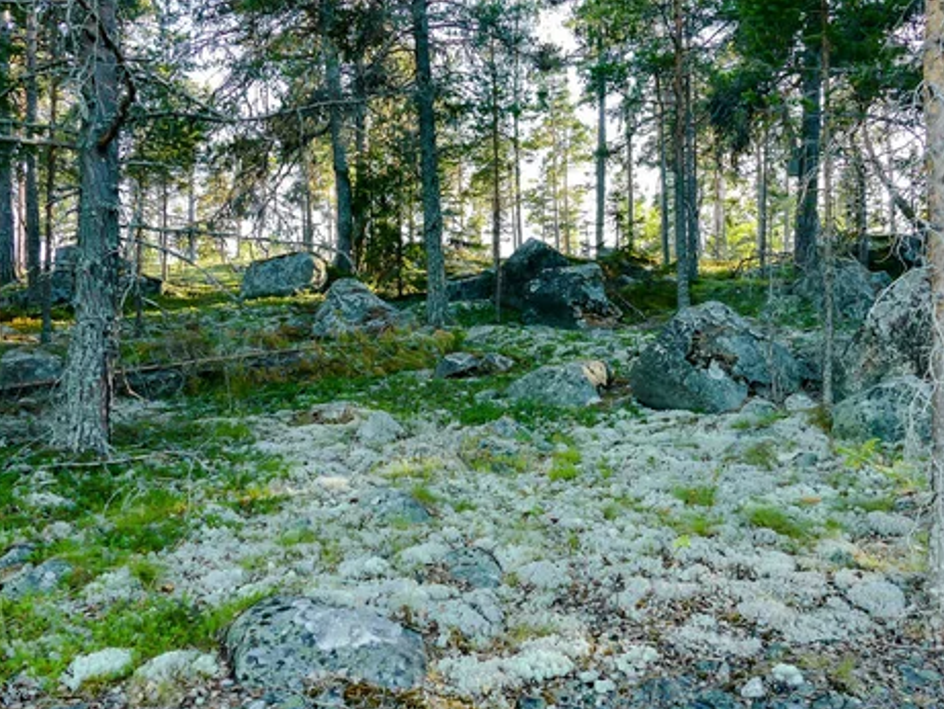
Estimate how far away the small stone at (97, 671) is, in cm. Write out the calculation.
Edges: (61, 677), (134, 655)
Real size ~ 40.9 cm
Apparent size = sqrt((134 - 61)**2 + (677 - 655)**2) = 76 px
Focal length ~ 660 px
Distance = focal length * real size / apparent size = 660 * 40.9 / 76 = 355.2 cm
